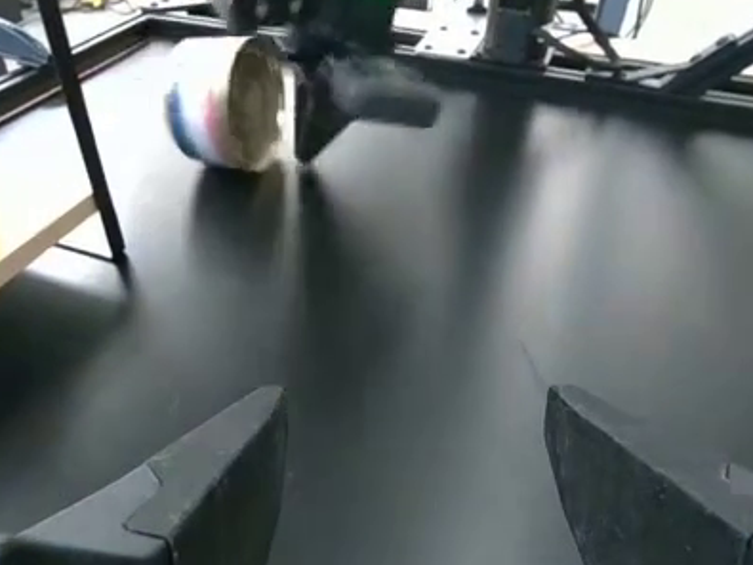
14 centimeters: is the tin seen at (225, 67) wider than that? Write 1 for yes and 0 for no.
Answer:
0
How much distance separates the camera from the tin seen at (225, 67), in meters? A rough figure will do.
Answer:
The tin seen at (225, 67) lies at roughly 0.37 meters from the camera.
